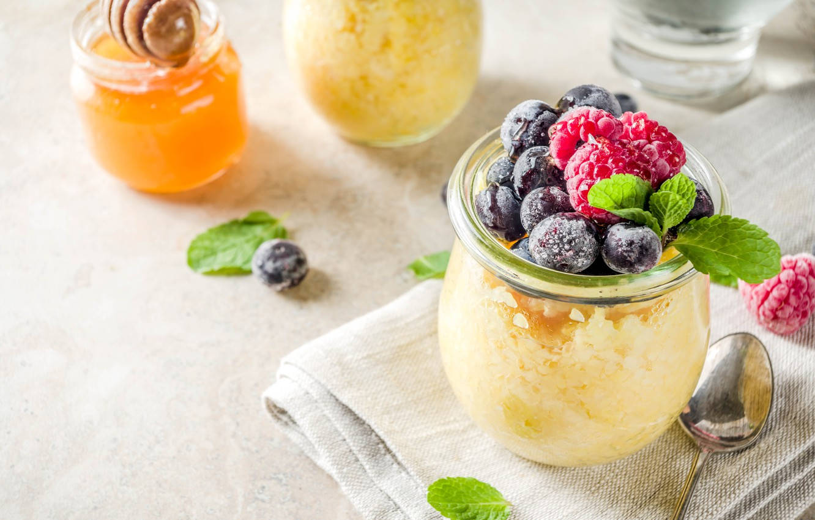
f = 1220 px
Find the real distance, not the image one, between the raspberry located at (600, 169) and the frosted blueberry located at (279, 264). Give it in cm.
16 centimetres
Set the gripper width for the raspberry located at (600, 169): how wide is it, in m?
0.02 metres
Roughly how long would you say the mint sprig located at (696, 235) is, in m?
0.05 metres
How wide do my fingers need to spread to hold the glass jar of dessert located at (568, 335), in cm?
7 centimetres
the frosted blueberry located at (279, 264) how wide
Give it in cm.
2 centimetres
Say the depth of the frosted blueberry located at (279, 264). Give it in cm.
43 centimetres
